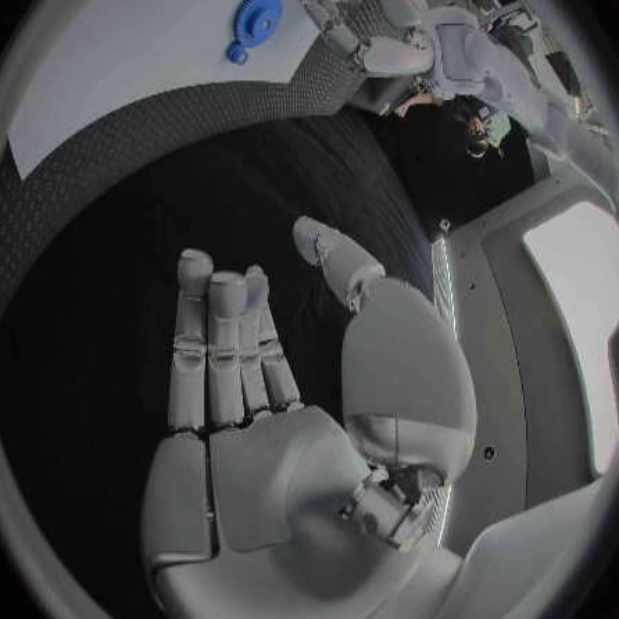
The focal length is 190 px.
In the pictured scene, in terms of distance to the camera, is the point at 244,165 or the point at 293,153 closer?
the point at 244,165

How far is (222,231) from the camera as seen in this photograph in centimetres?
23.6

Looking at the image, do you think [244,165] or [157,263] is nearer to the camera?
[157,263]

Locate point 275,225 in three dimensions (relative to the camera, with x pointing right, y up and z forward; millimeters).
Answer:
(-59, 118, 312)

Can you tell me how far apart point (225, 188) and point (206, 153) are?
0.057m

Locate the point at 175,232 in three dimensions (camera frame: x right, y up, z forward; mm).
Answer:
(-164, 74, 185)

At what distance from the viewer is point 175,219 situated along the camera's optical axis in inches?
7.31

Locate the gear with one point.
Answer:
(257, 20)

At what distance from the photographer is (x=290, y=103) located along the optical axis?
314mm

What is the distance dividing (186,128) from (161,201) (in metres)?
0.087

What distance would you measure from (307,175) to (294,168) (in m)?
0.041

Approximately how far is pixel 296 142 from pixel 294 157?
0.049 metres

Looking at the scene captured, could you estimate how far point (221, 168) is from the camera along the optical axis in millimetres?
237

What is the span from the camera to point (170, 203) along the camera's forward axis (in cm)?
18.0

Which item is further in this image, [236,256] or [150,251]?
[236,256]

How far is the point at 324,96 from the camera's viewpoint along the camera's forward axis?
38.5cm

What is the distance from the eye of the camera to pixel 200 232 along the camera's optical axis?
211mm

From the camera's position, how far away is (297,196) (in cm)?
36.3
